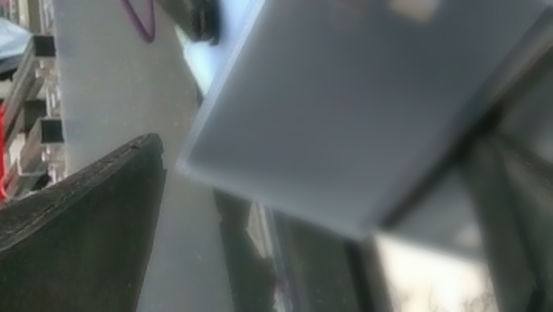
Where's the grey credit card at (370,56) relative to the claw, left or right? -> Right!
